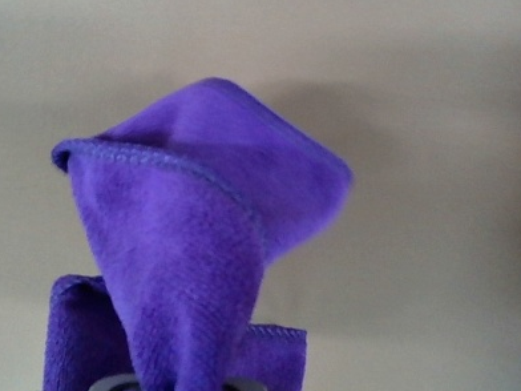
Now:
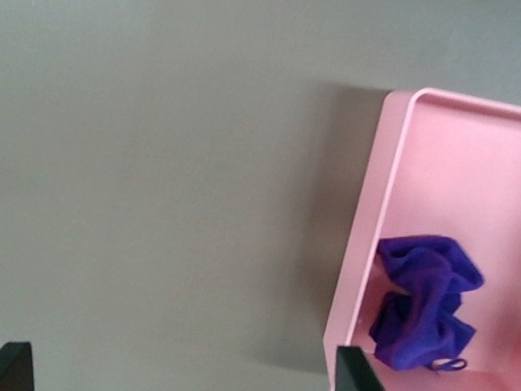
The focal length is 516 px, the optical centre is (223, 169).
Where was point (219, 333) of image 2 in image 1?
out of view
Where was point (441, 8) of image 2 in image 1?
out of view
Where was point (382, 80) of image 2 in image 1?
out of view
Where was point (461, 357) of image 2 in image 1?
out of view
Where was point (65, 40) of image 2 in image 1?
out of view
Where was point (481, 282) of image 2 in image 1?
out of view
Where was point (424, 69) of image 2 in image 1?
out of view
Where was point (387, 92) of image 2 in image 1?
out of view
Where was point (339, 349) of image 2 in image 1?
on the gripper
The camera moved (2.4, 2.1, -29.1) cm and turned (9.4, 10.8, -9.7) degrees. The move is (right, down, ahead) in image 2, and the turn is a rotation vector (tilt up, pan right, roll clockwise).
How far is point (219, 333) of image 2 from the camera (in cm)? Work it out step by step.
Match in image 1: out of view, so can't triangulate
Depth: about 59.8 cm
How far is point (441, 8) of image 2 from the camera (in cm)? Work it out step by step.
Match in image 1: out of view, so can't triangulate
Depth: about 51.4 cm
